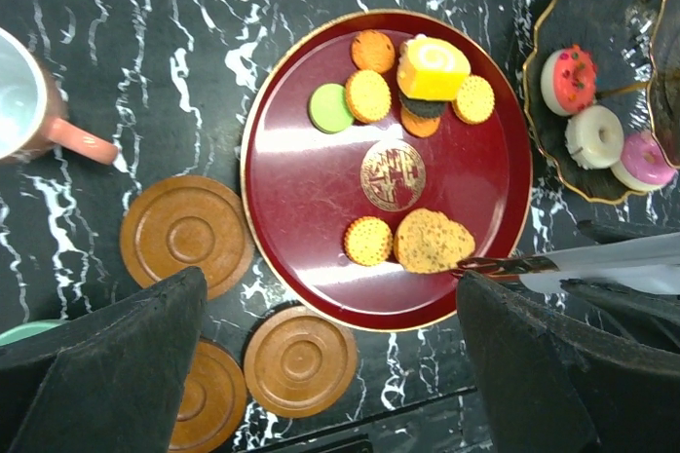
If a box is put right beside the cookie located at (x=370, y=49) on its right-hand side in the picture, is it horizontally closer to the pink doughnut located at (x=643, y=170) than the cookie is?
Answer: yes
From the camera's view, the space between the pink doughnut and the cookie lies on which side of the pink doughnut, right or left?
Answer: left
